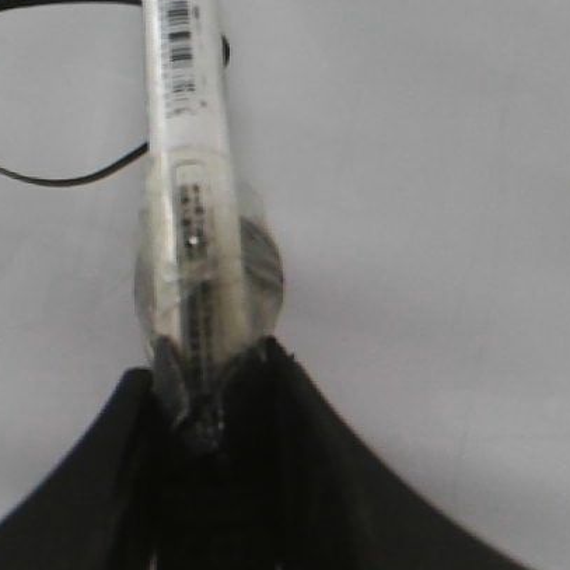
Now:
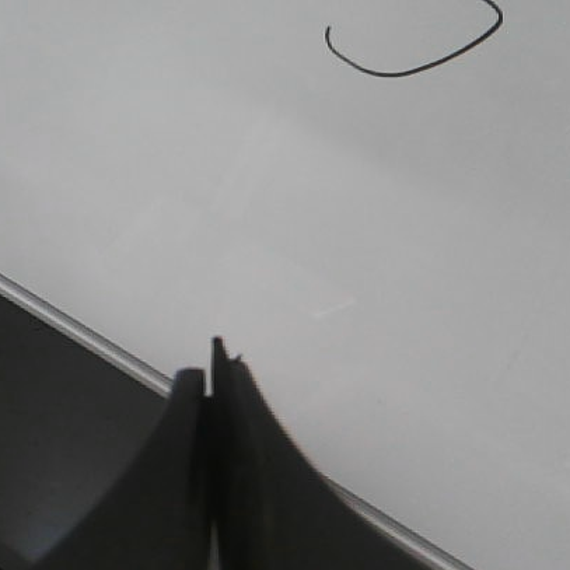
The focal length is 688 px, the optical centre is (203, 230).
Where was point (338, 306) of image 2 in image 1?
hidden
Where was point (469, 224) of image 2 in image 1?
hidden
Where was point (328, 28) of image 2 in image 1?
out of view
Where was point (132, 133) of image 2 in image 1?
out of view
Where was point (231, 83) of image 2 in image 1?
out of view
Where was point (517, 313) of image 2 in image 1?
hidden
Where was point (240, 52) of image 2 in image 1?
out of view
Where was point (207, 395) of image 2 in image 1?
on the gripper
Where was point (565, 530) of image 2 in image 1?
out of view
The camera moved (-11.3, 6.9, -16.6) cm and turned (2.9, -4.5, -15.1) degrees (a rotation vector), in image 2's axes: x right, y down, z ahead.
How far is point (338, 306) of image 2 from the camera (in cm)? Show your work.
Same point in image 1: hidden, so can't triangulate
Depth ≈ 42.1 cm
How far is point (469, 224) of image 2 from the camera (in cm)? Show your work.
Same point in image 1: hidden, so can't triangulate
Depth ≈ 36.7 cm
